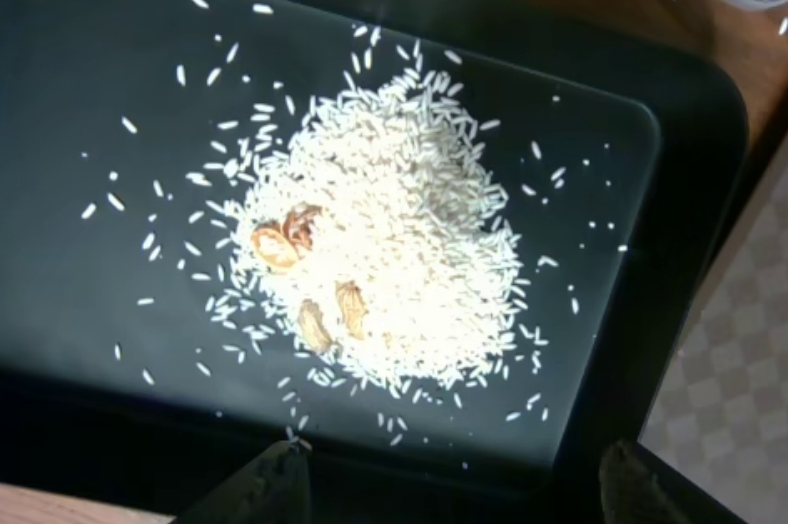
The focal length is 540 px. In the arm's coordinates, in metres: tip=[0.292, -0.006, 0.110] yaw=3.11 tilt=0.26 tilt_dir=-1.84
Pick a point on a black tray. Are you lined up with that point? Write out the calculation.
Black tray: at (52, 424)
Spot straight below the gripper: (431, 308)
Offset right in the picture ≈ -0.144 m
Offset up in the picture ≈ -0.045 m
Picture right, in the arm's axes = (cos(yaw), sin(yaw)) = (cos(3.11), sin(3.11)) = (-1.000, 0.032)
Picture up, in the arm's axes = (-sin(yaw), cos(yaw)) = (-0.032, -1.000)
Move = offset right × picture right + offset up × picture up = -0.144 × (-1.000, 0.032) + (-0.045) × (-0.032, -1.000) = (0.145, 0.040) m
New position = tip + move = (0.292, -0.006) + (0.145, 0.040) = (0.437, 0.034) m
Length of the move = √(0.145² + 0.040²) = 0.150 m
Lined up (within 0.02 m)? 0.150 ≥ 0.02, so no
